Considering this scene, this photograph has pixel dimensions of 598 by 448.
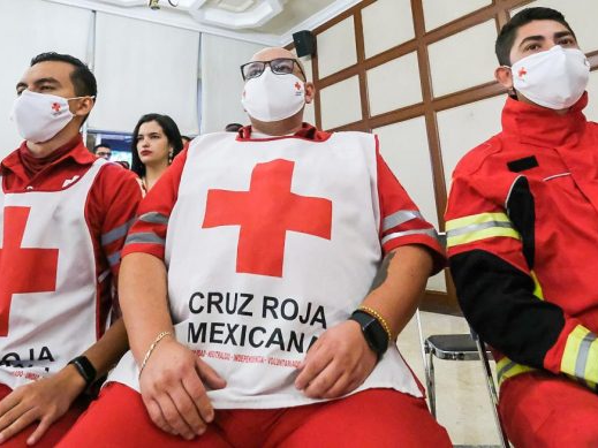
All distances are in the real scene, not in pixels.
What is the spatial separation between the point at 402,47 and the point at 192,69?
2.43 meters

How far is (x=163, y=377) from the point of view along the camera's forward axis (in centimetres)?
63

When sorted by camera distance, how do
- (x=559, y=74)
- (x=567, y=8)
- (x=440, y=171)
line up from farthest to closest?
(x=440, y=171)
(x=567, y=8)
(x=559, y=74)

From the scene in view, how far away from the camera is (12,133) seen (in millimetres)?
3907

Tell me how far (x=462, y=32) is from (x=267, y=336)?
352 centimetres

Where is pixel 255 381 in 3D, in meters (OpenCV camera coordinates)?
(-0.07, 0.25, 0.66)

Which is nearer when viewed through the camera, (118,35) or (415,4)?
(415,4)

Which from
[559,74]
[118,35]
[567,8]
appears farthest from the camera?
[118,35]

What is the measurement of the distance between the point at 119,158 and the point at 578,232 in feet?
15.0

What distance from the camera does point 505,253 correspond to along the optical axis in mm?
789

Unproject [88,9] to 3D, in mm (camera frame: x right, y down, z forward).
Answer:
(-2208, -2247, 4335)

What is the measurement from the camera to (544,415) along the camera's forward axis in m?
0.65

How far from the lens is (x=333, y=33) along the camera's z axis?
456 centimetres

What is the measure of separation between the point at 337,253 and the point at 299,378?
0.79ft

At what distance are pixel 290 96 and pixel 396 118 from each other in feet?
9.88

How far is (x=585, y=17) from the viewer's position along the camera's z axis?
2.71 metres

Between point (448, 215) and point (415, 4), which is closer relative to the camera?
point (448, 215)

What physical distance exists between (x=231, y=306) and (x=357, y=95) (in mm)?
3931

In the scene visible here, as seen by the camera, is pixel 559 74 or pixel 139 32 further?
pixel 139 32

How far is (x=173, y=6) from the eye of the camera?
4.47 m

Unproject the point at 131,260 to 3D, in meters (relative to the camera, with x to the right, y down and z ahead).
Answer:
(-0.33, 0.07, 0.82)

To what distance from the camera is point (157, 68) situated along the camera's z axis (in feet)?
15.1

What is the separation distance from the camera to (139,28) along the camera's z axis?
14.9 feet
